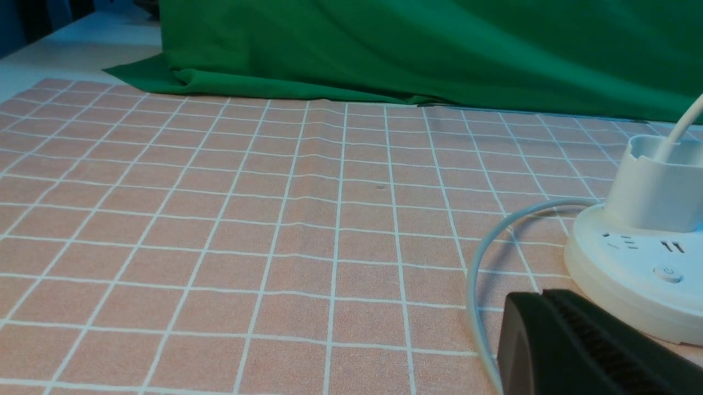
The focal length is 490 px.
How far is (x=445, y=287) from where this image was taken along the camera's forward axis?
0.36 meters

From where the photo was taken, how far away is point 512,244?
40.4 cm

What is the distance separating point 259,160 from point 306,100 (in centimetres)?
16.7

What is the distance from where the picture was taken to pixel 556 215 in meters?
0.44

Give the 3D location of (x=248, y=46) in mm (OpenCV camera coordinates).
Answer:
(-133, -200, 631)

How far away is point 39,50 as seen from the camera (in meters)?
0.73

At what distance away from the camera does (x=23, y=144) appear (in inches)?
19.50

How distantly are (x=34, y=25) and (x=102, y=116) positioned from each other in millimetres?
396

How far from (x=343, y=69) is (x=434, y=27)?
123 millimetres

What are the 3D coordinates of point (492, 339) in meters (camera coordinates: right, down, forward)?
(0.089, 0.087, 0.319)

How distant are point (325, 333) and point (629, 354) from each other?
9.37 inches

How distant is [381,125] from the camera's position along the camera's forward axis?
0.58 m

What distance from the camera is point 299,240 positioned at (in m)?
0.39

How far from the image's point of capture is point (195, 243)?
1.255 ft

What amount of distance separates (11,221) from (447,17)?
492mm

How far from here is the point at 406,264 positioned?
37.5 centimetres

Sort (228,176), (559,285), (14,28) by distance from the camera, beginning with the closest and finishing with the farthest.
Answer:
1. (559,285)
2. (228,176)
3. (14,28)

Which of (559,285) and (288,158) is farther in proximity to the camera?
(288,158)

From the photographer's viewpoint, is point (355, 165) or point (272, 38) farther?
point (272, 38)

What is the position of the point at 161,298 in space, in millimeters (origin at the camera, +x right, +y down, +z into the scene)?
(-128, 64, 332)

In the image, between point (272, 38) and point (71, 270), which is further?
point (272, 38)

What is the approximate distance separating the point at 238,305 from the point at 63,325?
10.5 centimetres

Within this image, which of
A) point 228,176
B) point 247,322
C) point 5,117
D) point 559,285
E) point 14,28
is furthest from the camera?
point 14,28
